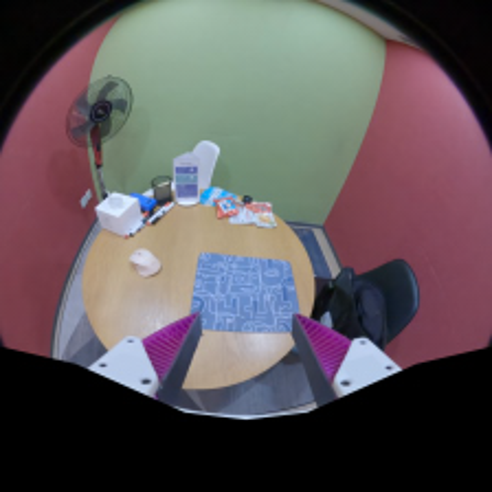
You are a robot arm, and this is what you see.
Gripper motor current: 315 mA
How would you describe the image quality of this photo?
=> It is a low-resolution, slightly soft fisheye view with black around the edges.
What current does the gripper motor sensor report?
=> The gripper motor current reads 315 mA.
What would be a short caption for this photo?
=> Robot gripper facing a cluttered round table
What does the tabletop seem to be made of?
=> Wood or wood laminate
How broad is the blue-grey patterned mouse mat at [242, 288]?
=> 29.7 centimeters.
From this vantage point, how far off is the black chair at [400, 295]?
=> 61.3 centimeters.
